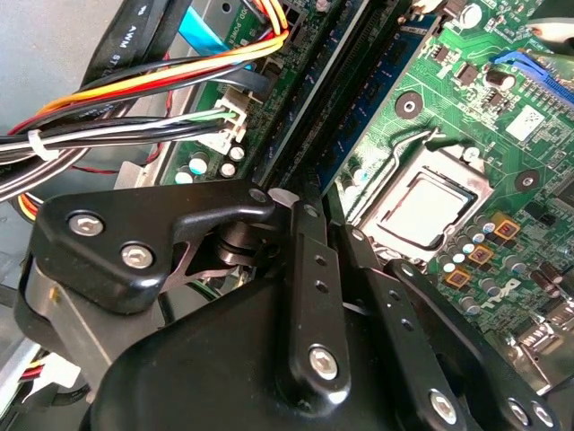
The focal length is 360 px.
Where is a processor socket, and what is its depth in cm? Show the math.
Position in the image: (435, 192)
Endpoints: (387, 247), (461, 161)
Span in pixels = √((461 - 387)² + (247 - 161)²) = 113 px
Actual span ≈ 5.5 cm
Distance from the camera = focal length × actual span / span in pixels = 360 × 5.5 / 113 = 17.5 cm
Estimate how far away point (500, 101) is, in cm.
15.3
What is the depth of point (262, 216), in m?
0.111
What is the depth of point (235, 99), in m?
0.137
